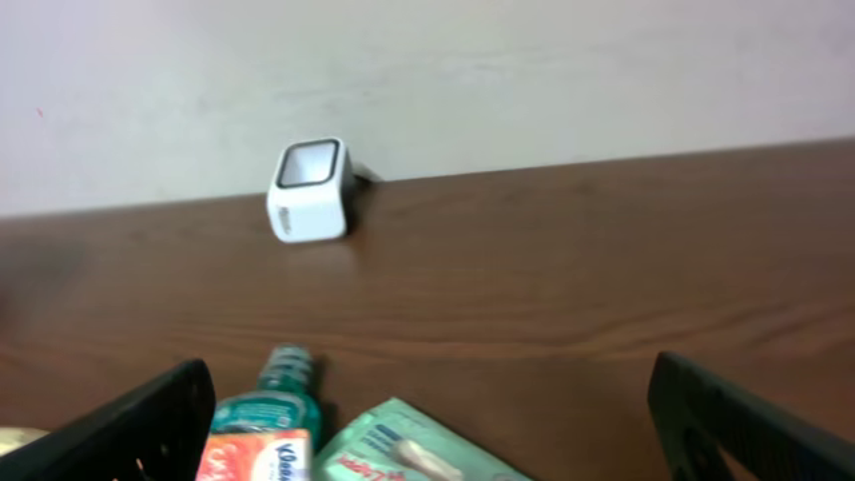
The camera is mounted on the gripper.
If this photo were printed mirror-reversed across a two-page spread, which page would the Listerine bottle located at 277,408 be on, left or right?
right

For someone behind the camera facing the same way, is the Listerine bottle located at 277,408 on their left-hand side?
yes

